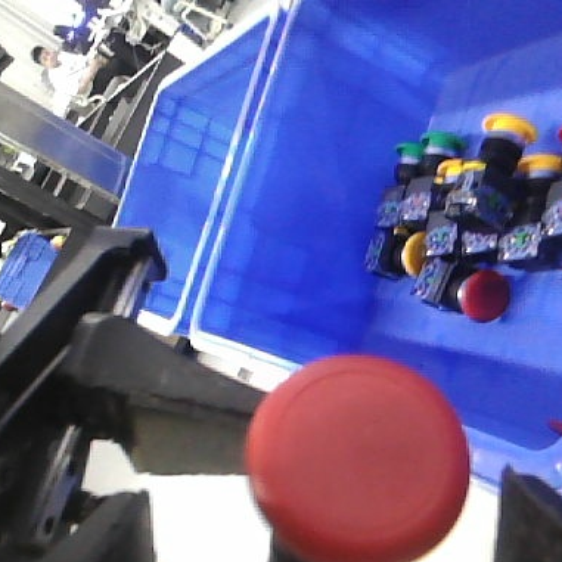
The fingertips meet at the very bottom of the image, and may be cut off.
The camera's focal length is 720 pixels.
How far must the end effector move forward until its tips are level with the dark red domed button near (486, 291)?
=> 40.0 cm from the fingertips.
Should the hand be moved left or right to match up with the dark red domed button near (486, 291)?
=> The dark red domed button near (486, 291)? right.
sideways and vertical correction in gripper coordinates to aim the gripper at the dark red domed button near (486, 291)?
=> The gripper should go 12.0 cm right and 8.0 cm down.
